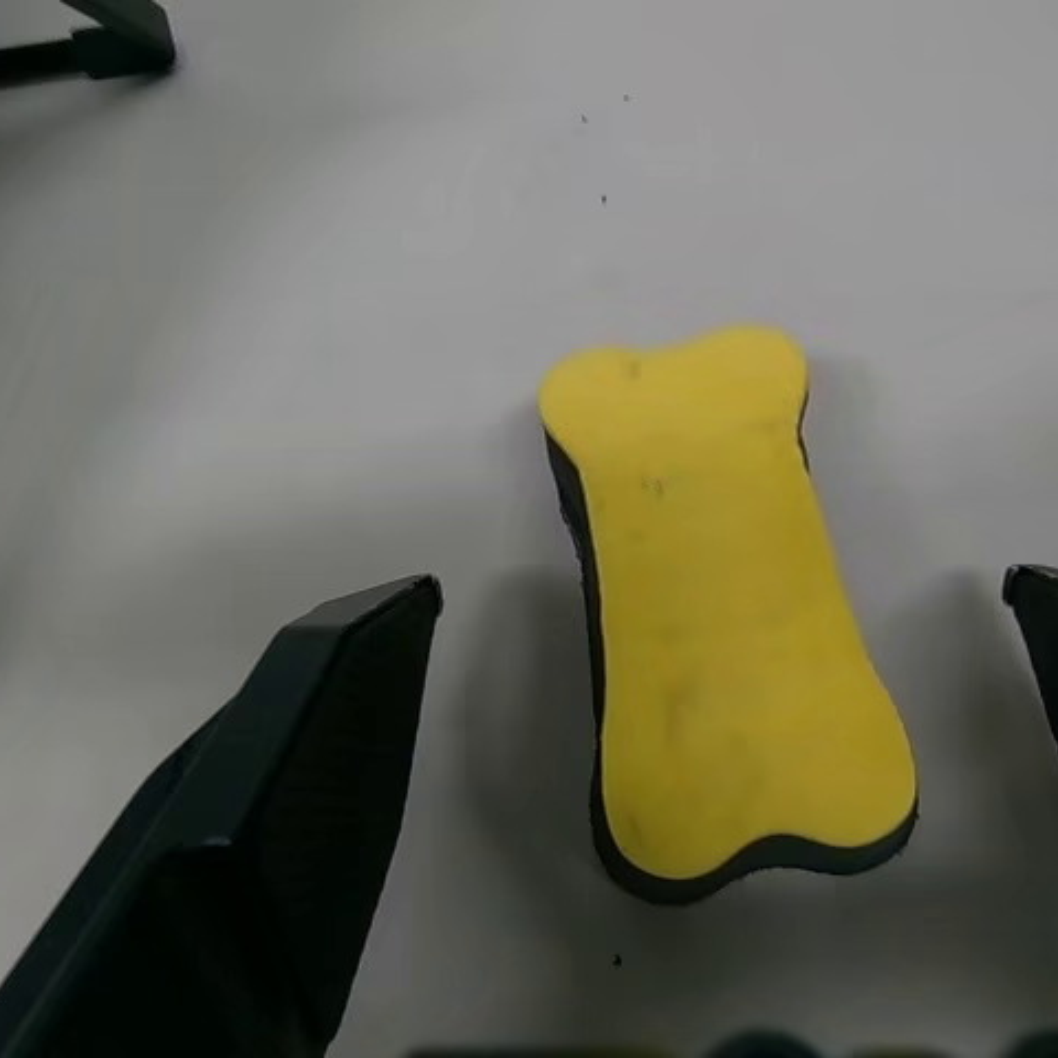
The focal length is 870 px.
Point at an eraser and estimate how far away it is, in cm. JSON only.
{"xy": [721, 609], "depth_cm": 9.7}
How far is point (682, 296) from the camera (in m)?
0.145
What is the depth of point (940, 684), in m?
0.106
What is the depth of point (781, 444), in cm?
10.9
